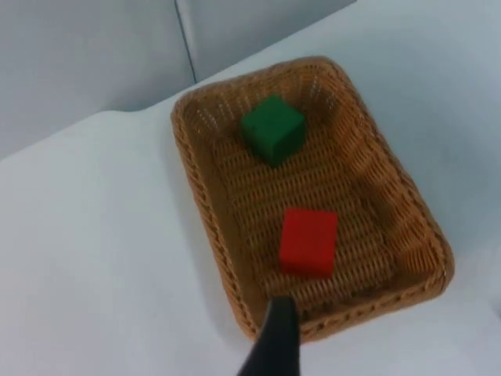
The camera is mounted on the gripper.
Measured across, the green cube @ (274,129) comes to 6.5 centimeters.
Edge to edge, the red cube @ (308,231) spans 4.7 centimeters.
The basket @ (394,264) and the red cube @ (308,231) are 9.8 centimeters apart.
